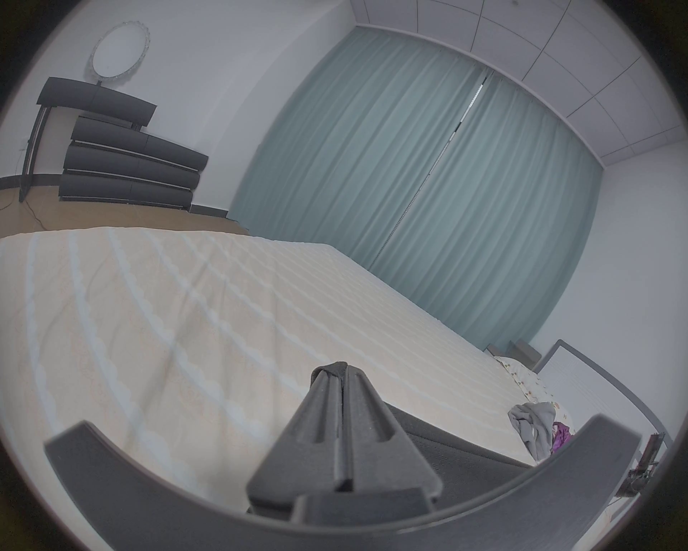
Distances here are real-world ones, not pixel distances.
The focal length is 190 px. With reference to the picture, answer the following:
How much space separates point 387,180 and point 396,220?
0.338 m

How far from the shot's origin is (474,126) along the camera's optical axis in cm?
110.2

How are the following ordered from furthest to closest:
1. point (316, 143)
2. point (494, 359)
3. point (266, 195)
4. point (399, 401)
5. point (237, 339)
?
point (266, 195)
point (316, 143)
point (494, 359)
point (399, 401)
point (237, 339)

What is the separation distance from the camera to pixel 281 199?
166.7cm

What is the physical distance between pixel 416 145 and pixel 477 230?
842 mm

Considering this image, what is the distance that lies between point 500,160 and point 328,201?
1.540 meters

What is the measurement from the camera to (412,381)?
1.144ft

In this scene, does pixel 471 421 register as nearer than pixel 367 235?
Yes

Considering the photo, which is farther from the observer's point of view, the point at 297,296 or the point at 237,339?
the point at 297,296

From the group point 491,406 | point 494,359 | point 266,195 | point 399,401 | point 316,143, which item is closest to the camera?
point 399,401

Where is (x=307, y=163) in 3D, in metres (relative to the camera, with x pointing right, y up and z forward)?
(-0.330, 1.028, 1.530)

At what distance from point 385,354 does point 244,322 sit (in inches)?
11.87

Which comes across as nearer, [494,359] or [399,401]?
[399,401]

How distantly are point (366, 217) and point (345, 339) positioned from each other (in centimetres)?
127.0

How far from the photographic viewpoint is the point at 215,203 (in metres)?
1.713

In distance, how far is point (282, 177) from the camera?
64.02 inches

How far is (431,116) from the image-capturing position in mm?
1178

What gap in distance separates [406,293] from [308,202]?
1.158 metres

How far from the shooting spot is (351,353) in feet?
1.094

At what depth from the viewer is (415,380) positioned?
35.7 cm

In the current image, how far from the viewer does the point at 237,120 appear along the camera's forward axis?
1240 mm

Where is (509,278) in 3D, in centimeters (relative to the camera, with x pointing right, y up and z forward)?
(139.7, -2.6, 124.3)

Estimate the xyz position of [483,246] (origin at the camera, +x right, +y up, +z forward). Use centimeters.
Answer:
(112.3, 23.2, 126.8)
